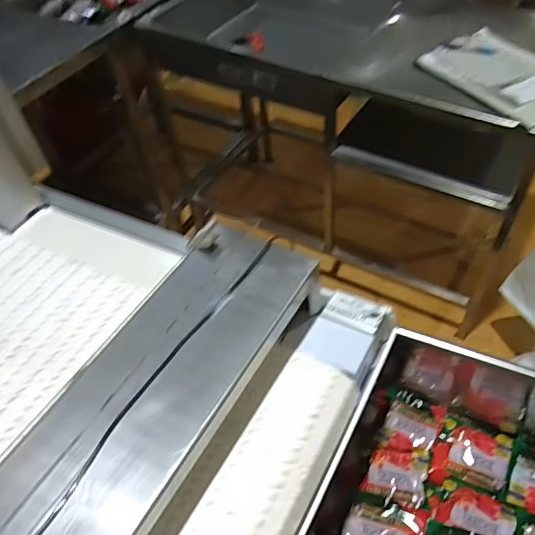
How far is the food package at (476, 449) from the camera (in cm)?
87.6
